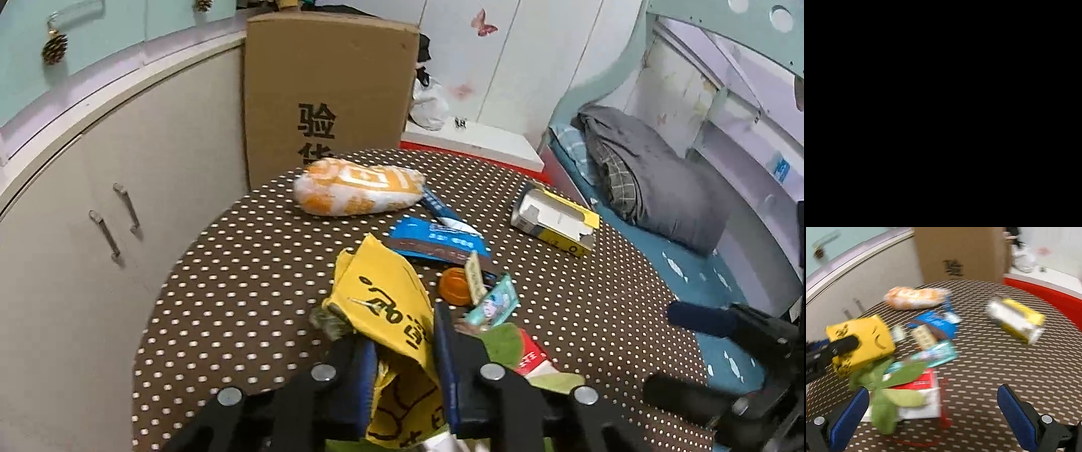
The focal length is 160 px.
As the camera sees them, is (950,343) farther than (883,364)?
Yes

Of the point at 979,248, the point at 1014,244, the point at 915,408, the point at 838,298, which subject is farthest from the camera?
the point at 1014,244

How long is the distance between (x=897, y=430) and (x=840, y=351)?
0.123 m

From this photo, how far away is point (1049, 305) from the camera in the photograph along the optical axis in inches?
11.54

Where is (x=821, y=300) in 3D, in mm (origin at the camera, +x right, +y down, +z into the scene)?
(-474, -153, 470)

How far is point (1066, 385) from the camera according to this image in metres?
0.177

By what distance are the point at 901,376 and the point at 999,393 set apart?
135 mm

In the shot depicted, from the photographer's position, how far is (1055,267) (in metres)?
1.020

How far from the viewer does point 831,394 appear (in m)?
0.219

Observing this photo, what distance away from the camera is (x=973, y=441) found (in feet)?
0.521

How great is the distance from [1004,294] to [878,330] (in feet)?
0.907

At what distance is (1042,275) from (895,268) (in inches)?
41.14

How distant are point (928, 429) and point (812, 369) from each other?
0.490ft

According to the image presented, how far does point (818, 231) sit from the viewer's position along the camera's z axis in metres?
0.391

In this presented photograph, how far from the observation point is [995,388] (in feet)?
0.659

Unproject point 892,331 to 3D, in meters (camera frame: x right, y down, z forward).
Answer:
(-0.096, -0.015, 0.287)

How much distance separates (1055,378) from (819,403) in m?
0.398

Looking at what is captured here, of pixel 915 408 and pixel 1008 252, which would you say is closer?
pixel 915 408

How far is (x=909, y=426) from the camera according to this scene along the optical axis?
18.0 cm

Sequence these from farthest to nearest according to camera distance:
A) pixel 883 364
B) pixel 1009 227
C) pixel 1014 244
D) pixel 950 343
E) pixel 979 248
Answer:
pixel 1014 244
pixel 1009 227
pixel 979 248
pixel 950 343
pixel 883 364

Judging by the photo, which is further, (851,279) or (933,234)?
(933,234)

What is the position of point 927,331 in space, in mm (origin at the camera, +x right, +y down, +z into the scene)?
(-25, -12, 241)

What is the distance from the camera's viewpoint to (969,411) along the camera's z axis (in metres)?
0.185
